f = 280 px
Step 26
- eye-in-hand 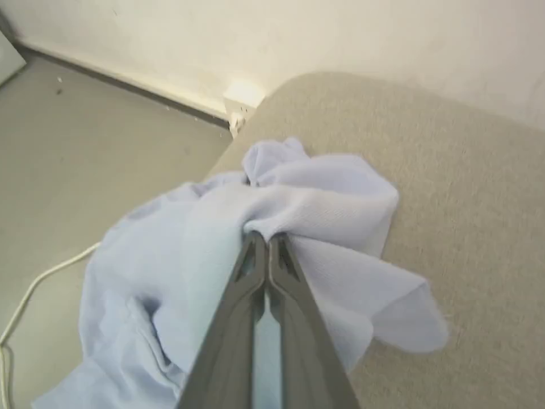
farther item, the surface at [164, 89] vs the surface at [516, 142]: the surface at [164, 89]
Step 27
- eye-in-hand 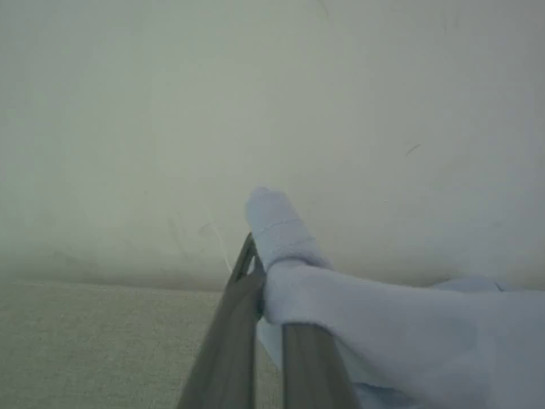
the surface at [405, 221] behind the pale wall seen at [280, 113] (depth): 0.07 m
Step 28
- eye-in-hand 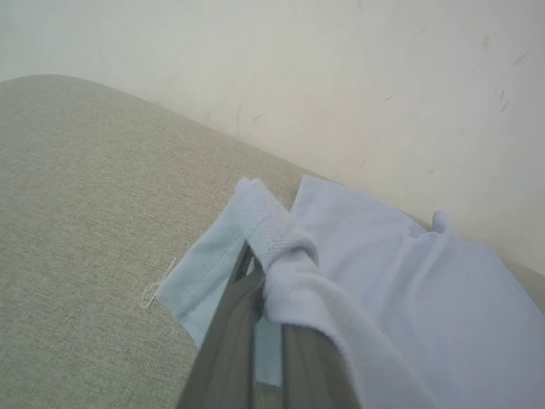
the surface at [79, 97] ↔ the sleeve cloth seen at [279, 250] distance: 0.42 m
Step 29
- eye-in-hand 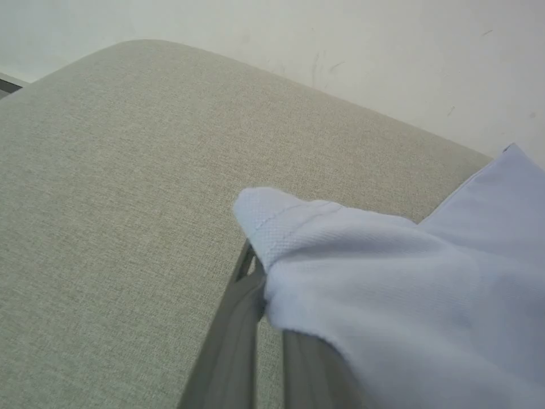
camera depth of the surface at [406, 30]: 0.44 m
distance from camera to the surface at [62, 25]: 0.63 m
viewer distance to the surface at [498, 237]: 0.24 m
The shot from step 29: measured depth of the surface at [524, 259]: 0.22 m
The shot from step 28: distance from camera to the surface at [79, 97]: 0.37 m
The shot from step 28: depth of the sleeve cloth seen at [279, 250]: 0.08 m
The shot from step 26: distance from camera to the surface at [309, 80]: 0.38 m
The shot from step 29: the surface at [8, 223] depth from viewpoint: 0.18 m
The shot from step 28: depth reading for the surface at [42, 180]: 0.24 m
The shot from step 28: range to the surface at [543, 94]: 0.43 m
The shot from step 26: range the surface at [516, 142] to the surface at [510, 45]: 0.15 m
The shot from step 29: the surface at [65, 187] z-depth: 0.20 m
